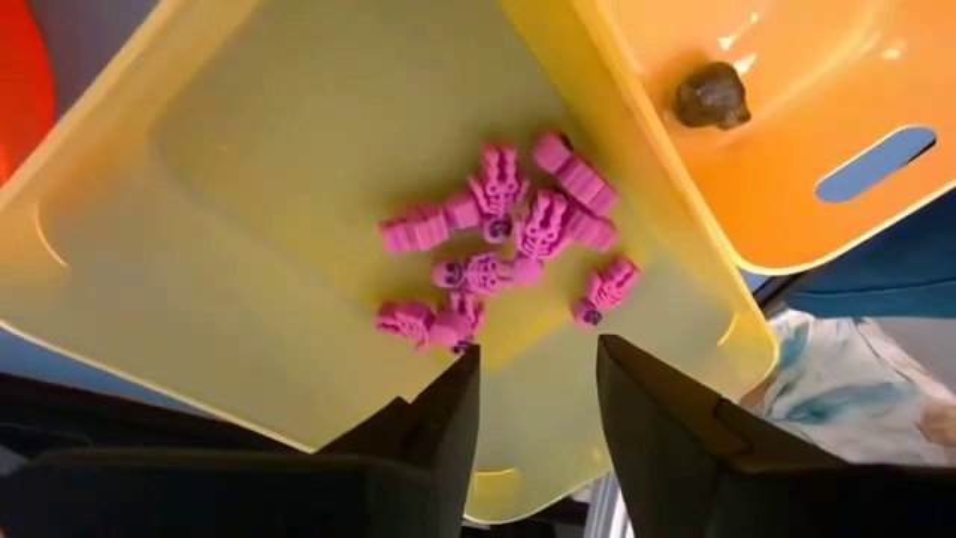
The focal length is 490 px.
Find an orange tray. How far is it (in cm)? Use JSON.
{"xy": [777, 135], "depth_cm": 16.6}
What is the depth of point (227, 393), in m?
0.157
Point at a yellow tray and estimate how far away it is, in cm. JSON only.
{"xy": [224, 224], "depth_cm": 16.1}
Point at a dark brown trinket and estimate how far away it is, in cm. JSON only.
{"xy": [710, 91], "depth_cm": 15.2}
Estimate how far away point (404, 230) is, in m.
0.165
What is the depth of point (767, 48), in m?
0.158
